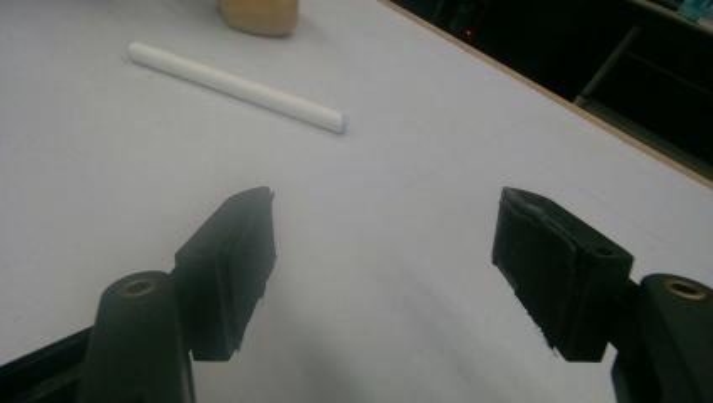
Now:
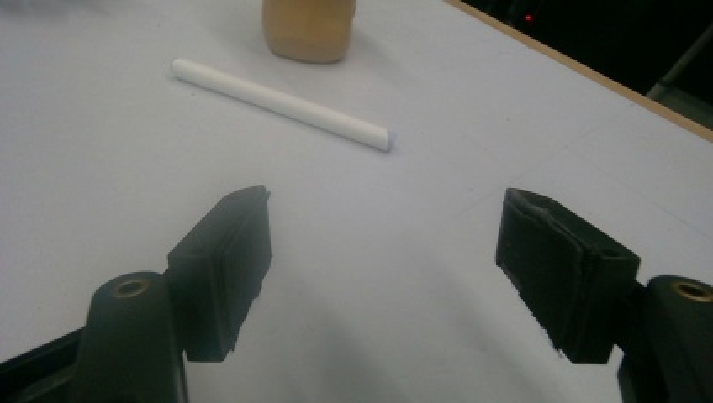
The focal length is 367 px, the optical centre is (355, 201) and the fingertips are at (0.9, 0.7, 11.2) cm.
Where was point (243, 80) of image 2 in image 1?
[202, 64]
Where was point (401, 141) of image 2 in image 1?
[352, 124]
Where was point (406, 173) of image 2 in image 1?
[359, 153]
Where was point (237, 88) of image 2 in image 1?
[196, 72]
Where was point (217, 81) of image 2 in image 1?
[176, 65]
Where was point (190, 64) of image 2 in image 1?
[147, 48]
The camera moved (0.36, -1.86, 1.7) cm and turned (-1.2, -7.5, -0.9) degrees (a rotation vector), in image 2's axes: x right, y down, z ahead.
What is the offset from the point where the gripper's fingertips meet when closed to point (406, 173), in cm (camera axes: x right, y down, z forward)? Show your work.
Match in image 1: (359, 153)
Lens distortion: small
Without the rotation = (359, 153) rotated by (1.2, 7.5, 0.9) degrees = (408, 145)
Parallax in y = 145 - 173 = -28 px
Pixels from centre = 145 - 201 = -56 px
Depth = (focal length * move down - pixels from centre * move ahead) / parallax = (367 * (-1.86) - (-56) * 1.7) / (-28) = (-682.62 - (-95.2)) / (-28) = -587.42 / (-28) = 21.0 cm
Right of the camera = (x - centre x) * depth / focal length = (406 - 355) * 21.0 / 367 = 2.9 cm
Down from the camera = (y - centre y) * depth / focal length = (173 - 201) * 21.0 / 367 = -1.6 cm
From the fingertips = (right, down, depth) - fingertips = (2.9, -1.6, 21.0) - (0.9, 0.7, 11.2) = (2.0, -2.3, 9.8) cm
Is that point where the fingertips would close? no
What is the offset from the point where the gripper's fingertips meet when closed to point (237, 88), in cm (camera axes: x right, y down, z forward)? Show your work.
Match in image 1: (196, 72)
Lens distortion: small
Without the rotation = (196, 72) rotated by (1.2, 7.5, 0.9) degrees = (251, 67)
Parallax in y = 67 - 88 = -21 px
Pixels from centre = 67 - 201 = -134 px
Depth = (focal length * move down - pixels from centre * move ahead) / parallax = (367 * (-1.86) - (-134) * 1.7) / (-21) = (-682.62 - (-227.8)) / (-21) = -454.82 / (-21) = 21.7 cm
Right of the camera = (x - centre x) * depth / focal length = (237 - 355) * 21.7 / 367 = -7.0 cm
Down from the camera = (y - centre y) * depth / focal length = (88 - 201) * 21.7 / 367 = -6.7 cm
From the fingertips = (right, down, depth) - fingertips = (-7.0, -6.7, 21.7) - (0.9, 0.7, 11.2) = (-7.9, -7.4, 10.5) cm
Is that point where the fingertips would close? no
